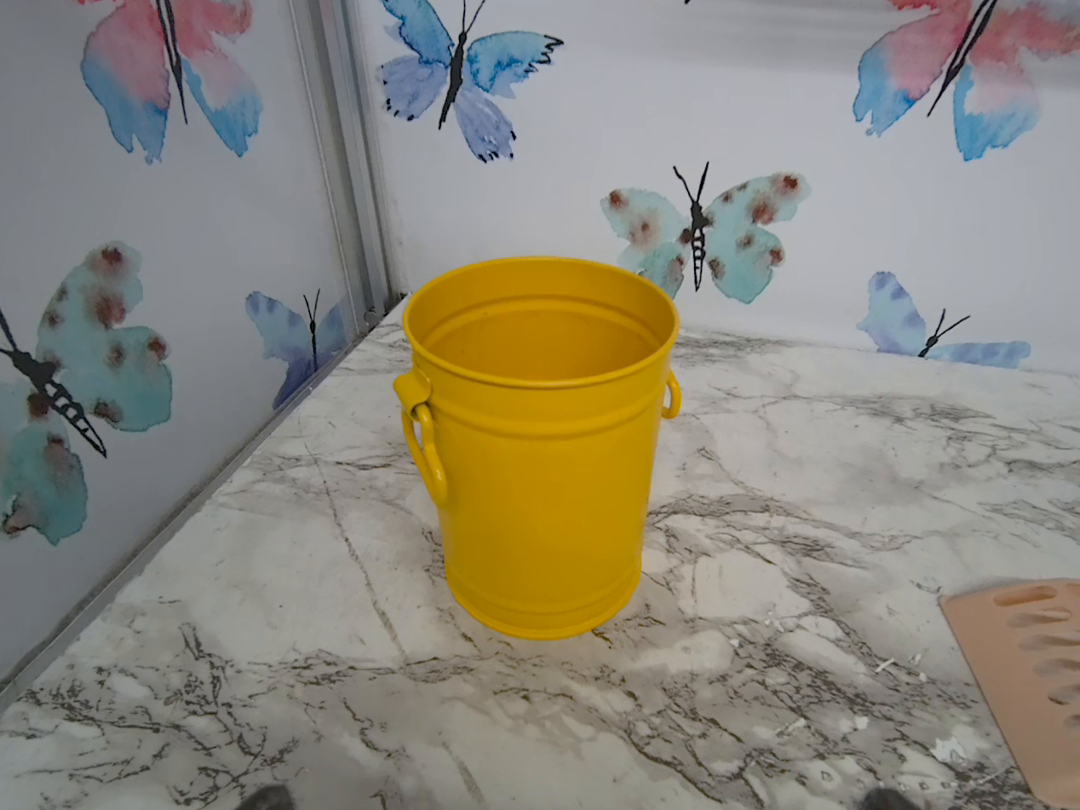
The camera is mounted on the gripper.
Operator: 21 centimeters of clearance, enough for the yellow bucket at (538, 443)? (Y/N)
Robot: Y
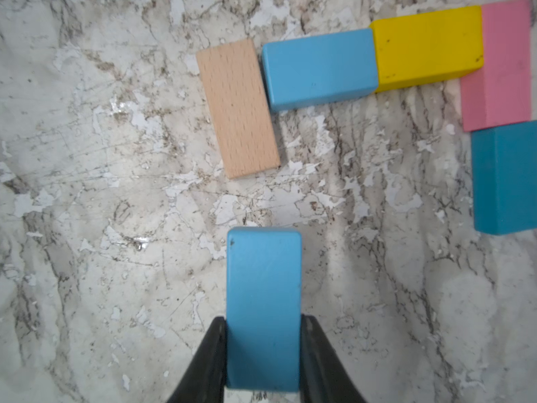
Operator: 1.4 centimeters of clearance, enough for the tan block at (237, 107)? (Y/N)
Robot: N
